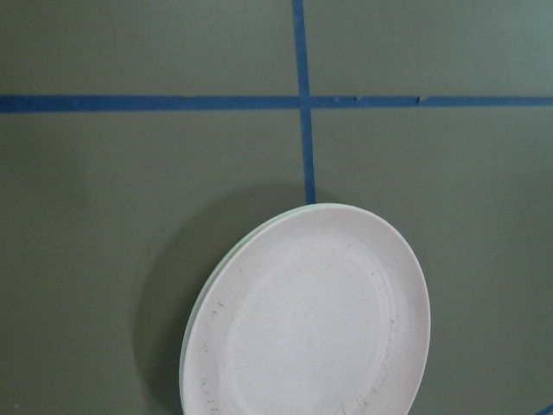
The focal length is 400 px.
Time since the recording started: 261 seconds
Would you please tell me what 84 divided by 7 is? 12
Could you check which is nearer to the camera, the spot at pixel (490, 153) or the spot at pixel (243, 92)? the spot at pixel (243, 92)
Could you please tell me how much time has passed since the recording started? It has been 261 seconds since the recording started.
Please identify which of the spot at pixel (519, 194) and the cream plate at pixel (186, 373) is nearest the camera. the cream plate at pixel (186, 373)
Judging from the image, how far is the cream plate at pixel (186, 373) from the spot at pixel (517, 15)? around 48.8 centimetres
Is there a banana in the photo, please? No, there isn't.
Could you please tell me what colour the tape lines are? The tape lines are blue.
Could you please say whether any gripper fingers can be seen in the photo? No gripper fingers are visible.
